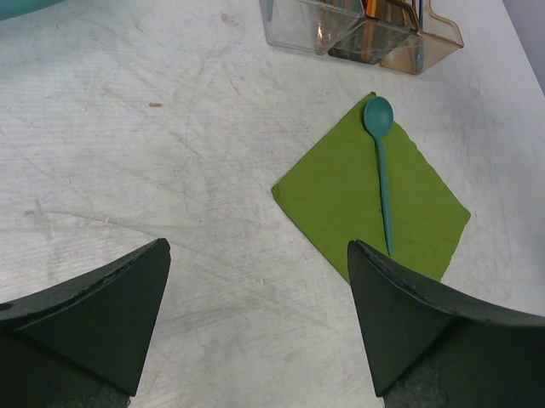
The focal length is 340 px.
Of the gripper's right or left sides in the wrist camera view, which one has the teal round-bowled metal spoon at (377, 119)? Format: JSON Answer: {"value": "right"}
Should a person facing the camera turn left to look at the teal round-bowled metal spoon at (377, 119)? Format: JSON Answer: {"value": "yes"}
